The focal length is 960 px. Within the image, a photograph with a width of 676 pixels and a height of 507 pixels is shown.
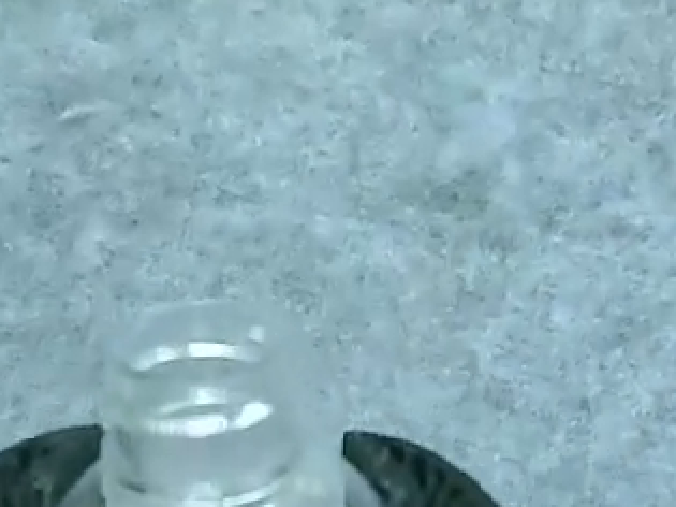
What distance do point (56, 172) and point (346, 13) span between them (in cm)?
7.0

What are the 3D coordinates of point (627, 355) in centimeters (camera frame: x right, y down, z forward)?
(6.6, 2.3, 22.7)

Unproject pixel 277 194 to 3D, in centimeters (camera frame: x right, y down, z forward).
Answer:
(-1.3, -1.3, 20.9)

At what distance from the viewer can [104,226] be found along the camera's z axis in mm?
204

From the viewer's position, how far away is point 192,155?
205 mm

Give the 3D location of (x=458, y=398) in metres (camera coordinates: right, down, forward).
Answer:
(0.027, 0.033, 0.222)

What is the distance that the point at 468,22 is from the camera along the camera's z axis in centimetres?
21.0

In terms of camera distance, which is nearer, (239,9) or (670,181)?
(239,9)

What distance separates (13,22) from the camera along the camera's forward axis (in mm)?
195

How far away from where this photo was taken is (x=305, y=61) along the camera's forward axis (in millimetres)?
206

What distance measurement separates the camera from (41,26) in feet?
0.644

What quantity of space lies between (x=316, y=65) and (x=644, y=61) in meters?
0.072

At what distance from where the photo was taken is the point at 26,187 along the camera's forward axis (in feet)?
0.657

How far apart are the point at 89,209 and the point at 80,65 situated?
3.0cm

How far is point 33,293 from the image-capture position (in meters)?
0.204

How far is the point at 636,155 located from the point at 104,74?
4.63 inches

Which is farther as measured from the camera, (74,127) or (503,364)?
(503,364)

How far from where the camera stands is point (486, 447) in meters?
0.225

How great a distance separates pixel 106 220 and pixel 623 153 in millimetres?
115

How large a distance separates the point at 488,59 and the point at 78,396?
4.54 inches
